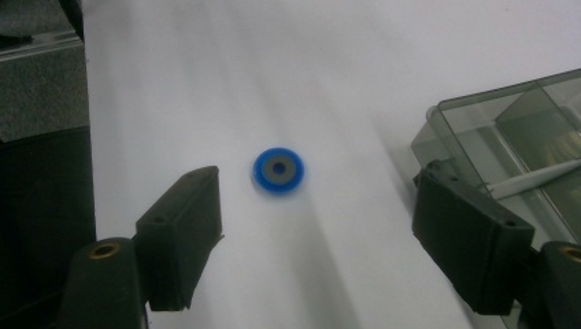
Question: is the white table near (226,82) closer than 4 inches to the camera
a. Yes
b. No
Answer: b

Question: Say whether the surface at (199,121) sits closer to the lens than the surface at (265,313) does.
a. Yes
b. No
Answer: b

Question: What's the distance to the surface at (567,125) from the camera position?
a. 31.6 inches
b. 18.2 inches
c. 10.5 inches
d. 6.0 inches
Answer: d

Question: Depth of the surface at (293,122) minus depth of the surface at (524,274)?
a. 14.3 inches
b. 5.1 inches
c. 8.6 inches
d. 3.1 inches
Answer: b

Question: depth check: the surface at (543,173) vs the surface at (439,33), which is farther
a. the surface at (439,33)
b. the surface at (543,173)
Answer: a

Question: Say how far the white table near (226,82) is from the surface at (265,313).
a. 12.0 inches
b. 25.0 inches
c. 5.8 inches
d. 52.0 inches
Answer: c

